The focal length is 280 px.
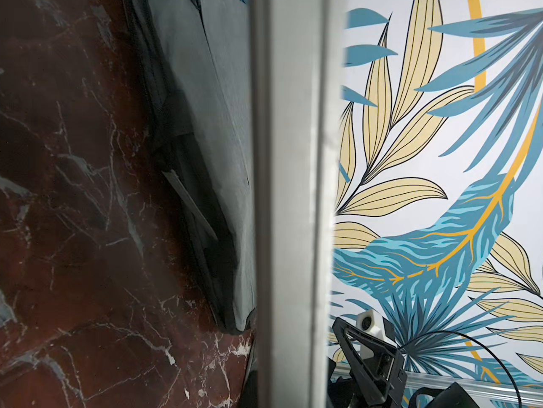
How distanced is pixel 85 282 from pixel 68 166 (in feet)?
0.269

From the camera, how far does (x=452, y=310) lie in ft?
2.353

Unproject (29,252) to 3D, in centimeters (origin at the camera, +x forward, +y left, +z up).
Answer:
(18.8, 15.6, -3.0)

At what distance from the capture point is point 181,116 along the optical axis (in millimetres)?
268

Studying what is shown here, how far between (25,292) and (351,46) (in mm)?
522

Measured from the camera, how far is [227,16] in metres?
0.364

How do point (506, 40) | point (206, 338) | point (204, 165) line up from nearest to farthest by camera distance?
point (204, 165) → point (206, 338) → point (506, 40)

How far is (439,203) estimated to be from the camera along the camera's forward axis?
585 mm

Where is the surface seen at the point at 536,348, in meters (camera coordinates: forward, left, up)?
(0.700, -0.704, -0.359)

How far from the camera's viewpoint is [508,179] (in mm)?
523

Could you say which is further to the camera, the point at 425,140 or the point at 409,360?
the point at 409,360

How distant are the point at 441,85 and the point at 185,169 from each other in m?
0.452

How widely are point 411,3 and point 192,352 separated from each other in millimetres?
556

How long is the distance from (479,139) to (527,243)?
0.852 feet

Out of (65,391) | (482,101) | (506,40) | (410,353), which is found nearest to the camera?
(65,391)

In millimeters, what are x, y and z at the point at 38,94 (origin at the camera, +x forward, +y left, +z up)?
(201, 156, 68)

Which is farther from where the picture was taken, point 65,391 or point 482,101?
point 482,101

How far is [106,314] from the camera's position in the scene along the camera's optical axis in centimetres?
23.3

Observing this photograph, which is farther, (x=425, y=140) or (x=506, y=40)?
(x=425, y=140)

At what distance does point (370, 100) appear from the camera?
0.525m

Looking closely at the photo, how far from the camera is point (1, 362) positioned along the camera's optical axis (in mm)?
169

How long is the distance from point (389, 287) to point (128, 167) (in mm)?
694

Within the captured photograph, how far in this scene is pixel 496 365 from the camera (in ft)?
2.529
